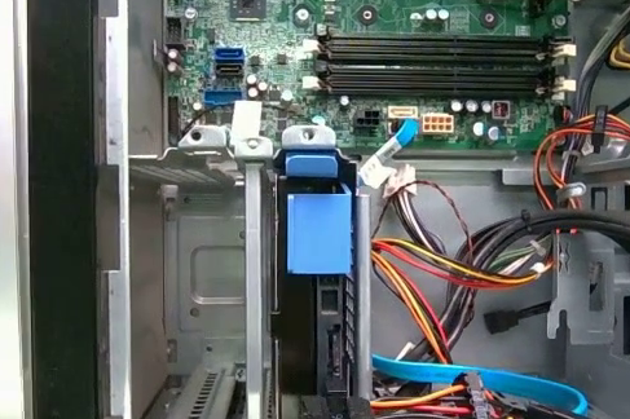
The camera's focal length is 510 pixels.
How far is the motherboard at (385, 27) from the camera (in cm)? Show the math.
Physical size ≈ 24.4 cm
Edge pixels: (167, 27), (565, 27)
Apparent size = 565 - 167 = 398 px
Depth = focal length * physical size / apparent size = 510 * 24.4 / 398 = 31.3 cm
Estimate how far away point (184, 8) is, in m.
0.304
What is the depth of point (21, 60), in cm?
14.8
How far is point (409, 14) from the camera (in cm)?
31.2
